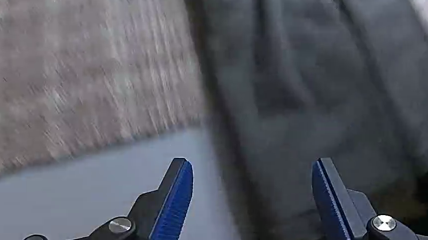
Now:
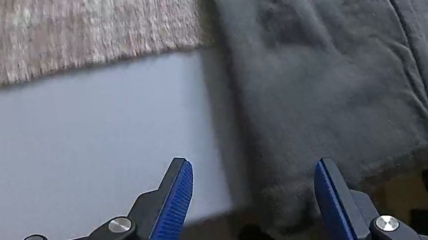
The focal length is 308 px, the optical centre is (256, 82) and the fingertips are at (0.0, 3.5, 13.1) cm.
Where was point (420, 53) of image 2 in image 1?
[392, 100]
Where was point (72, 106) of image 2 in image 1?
[109, 176]
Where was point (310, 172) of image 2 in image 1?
[303, 212]
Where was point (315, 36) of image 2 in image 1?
[301, 101]
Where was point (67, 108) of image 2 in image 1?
[105, 178]
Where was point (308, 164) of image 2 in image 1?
[301, 207]
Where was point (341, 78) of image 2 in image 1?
[325, 135]
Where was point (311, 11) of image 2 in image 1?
[296, 78]
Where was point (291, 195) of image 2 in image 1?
[284, 231]
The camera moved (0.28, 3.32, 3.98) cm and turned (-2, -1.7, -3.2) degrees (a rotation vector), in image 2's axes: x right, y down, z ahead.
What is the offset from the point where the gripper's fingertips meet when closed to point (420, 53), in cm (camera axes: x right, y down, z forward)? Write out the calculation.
Same point in image 1: (392, 100)
Lens distortion: too large to triangulate
Depth ≈ 19.8 cm
Right of the camera ≈ 11.8 cm
Down from the camera ≈ -2.1 cm
Offset = (right, down, depth) - fingertips = (11.8, -2.1, 19.8) - (0.0, 3.5, 13.1) = (11.8, -5.6, 6.7) cm
Would closing now pinch that exact spot? no
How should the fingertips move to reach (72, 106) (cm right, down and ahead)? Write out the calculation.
Same point in image 1: (109, 176)
Lens distortion: too large to triangulate
Depth ≈ 12.5 cm
Right of the camera ≈ -8.6 cm
Down from the camera ≈ 1.1 cm
Offset = (right, down, depth) - fingertips = (-8.6, 1.1, 12.5) - (0.0, 3.5, 13.1) = (-8.6, -2.4, -0.6) cm
Would closing now pinch that exact spot? no
